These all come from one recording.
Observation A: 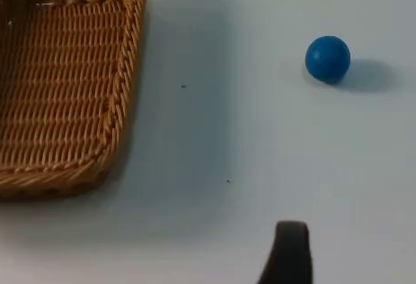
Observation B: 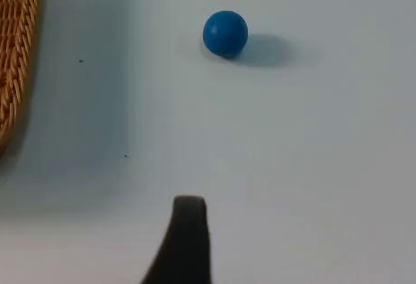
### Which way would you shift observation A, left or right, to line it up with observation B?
left

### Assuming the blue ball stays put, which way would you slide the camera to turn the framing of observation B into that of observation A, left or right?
left

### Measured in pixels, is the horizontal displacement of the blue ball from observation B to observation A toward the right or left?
right

